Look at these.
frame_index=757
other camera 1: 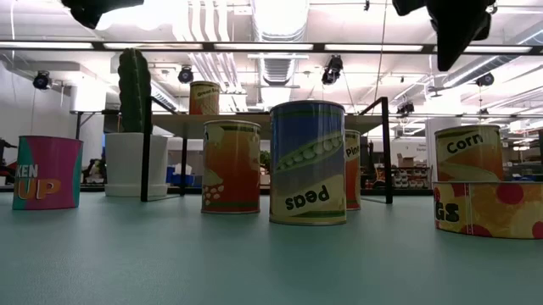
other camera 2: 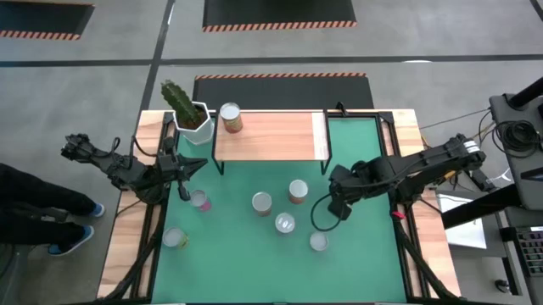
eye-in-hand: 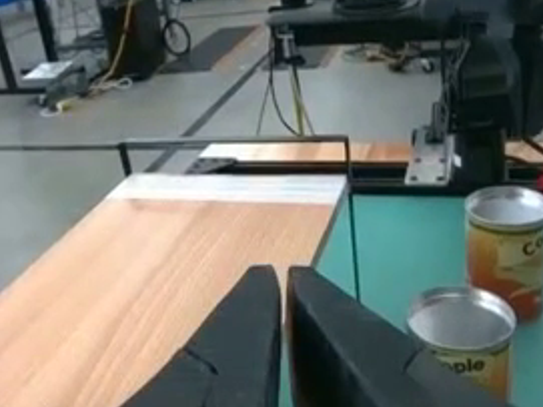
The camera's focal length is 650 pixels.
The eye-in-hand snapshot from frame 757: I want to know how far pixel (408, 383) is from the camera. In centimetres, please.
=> About 6.8cm from the camera.
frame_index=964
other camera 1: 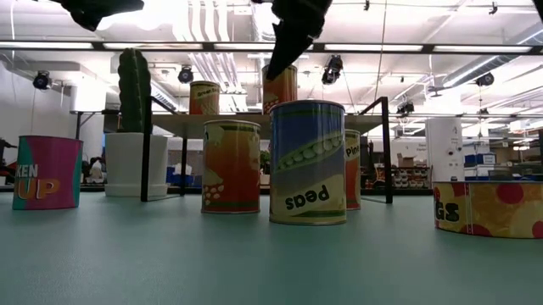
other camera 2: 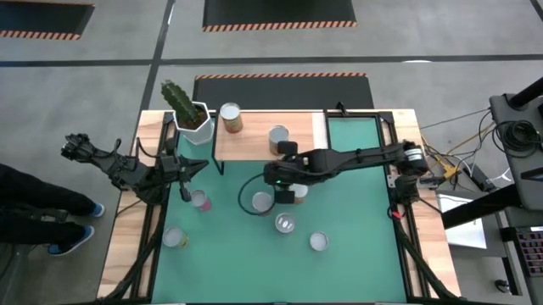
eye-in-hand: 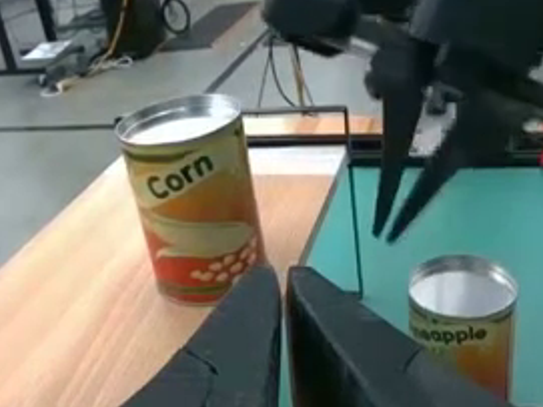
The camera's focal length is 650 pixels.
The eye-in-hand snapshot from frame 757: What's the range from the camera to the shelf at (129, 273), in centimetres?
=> 42.4cm from the camera.
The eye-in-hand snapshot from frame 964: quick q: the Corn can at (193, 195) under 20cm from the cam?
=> Nope.
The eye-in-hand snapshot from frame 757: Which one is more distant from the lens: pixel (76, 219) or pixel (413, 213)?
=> Looks like pixel (76, 219).
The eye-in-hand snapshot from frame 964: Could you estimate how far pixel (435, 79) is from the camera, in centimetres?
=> The camera is 29.6cm from pixel (435, 79).
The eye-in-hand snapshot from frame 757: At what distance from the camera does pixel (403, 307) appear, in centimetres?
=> About 59.9cm from the camera.
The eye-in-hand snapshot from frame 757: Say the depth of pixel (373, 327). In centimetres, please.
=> I'd say 8.2cm.
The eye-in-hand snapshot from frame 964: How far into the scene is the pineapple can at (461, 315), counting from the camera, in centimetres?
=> Somewhere near 39.9cm.
